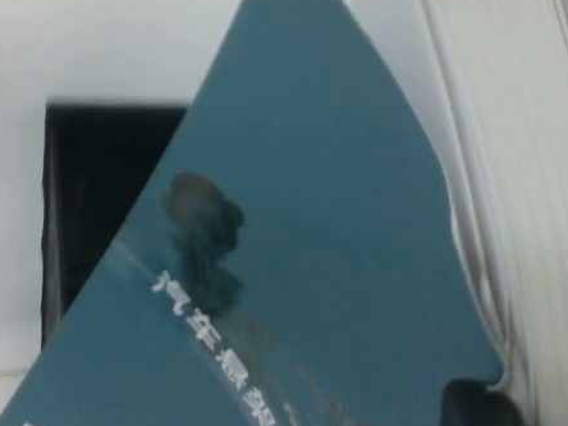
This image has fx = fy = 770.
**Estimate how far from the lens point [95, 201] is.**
It's about 33.1 centimetres away.

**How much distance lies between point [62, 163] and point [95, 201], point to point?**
Best guess: 2.1 centimetres.

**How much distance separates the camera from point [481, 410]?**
9.9 centimetres from the camera.

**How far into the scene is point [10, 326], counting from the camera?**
I'd estimate 47.9 centimetres.

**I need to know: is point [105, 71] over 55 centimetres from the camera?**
Nope.

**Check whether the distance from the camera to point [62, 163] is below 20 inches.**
Yep.

